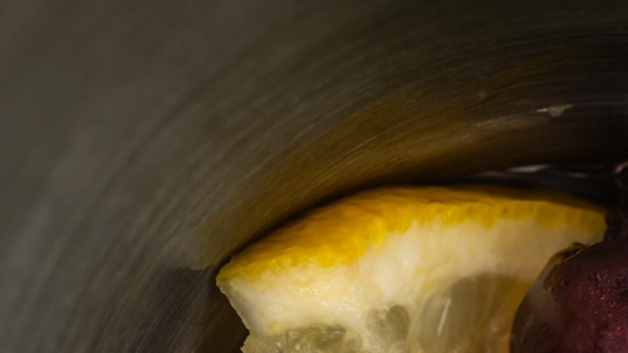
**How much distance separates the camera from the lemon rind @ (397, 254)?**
6.0 inches

